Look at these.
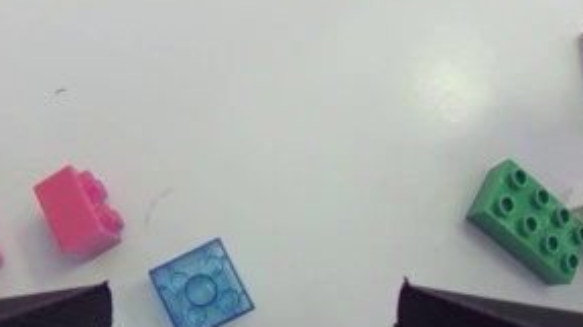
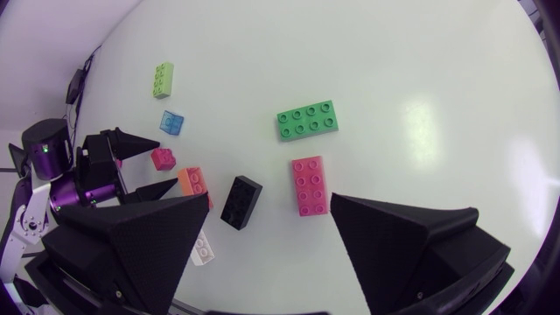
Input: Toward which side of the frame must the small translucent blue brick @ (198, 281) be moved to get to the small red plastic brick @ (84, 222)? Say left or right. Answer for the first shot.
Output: left
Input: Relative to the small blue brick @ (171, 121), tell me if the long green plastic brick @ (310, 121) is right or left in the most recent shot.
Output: right
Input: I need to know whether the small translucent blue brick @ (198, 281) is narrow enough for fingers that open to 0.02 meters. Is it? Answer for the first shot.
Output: No.
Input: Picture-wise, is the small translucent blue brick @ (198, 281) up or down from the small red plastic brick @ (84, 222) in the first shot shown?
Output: down
